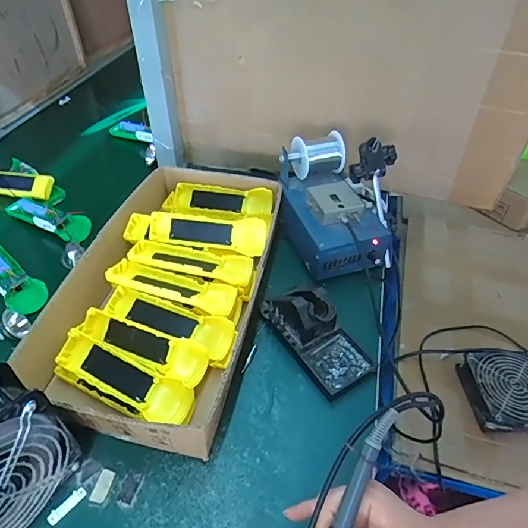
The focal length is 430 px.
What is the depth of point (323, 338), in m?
0.492
